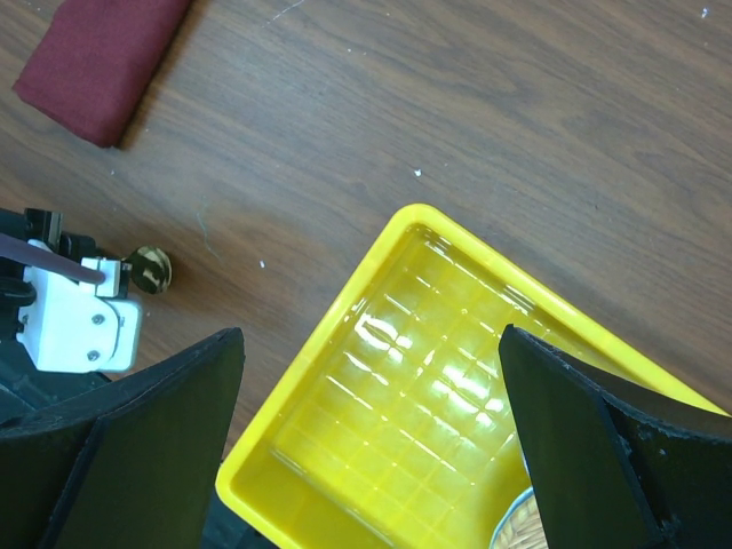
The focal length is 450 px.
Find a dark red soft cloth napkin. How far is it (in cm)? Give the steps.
Position in the image: (89, 69)
Endpoints: (50, 25), (151, 77)
Apparent size = √((151 - 50)² + (77 - 25)²) = 114 px
Physical size ≈ 8.7 cm
Distance from the camera = focal length × physical size / apparent size = 450 × 8.7 / 114 = 34.3 cm
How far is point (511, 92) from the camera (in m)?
0.318
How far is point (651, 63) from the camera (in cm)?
30.2
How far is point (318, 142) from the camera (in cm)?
34.2
